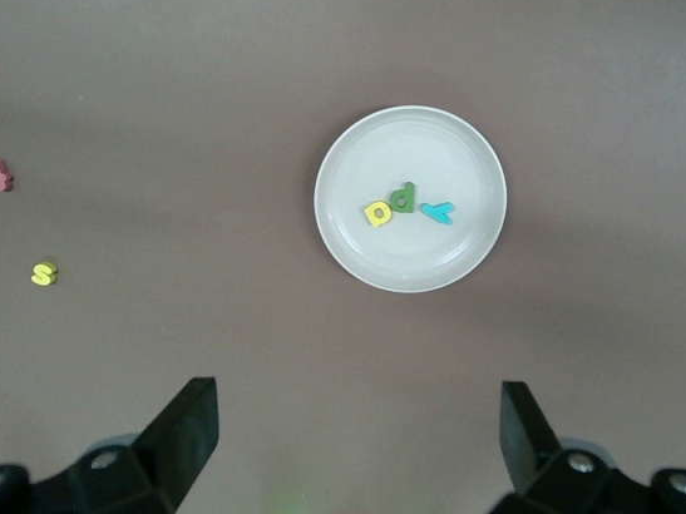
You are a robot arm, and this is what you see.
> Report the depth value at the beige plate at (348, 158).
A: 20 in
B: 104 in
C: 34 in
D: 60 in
A
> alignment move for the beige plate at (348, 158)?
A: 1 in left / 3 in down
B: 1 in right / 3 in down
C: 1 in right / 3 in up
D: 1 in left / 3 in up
D
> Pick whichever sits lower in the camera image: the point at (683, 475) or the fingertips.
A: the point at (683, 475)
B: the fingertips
A
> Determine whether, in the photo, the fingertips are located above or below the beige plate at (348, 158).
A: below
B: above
A
